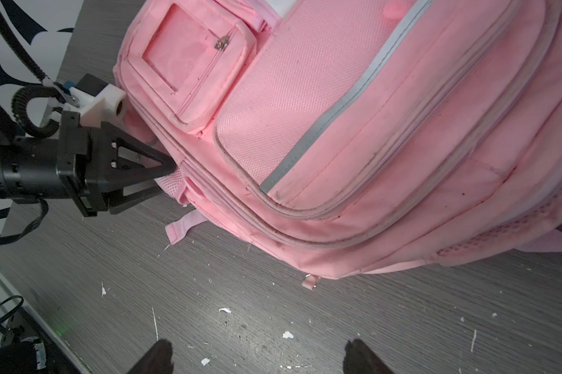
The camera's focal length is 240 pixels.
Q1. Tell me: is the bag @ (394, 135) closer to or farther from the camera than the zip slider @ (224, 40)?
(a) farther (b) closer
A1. (b) closer

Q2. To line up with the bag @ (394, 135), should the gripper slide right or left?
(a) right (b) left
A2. (a) right

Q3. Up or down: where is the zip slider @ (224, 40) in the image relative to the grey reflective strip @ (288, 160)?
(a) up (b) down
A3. (a) up

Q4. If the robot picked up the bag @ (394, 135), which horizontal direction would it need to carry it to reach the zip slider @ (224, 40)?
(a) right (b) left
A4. (b) left

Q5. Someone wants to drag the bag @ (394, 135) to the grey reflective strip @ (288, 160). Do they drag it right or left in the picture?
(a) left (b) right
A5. (a) left

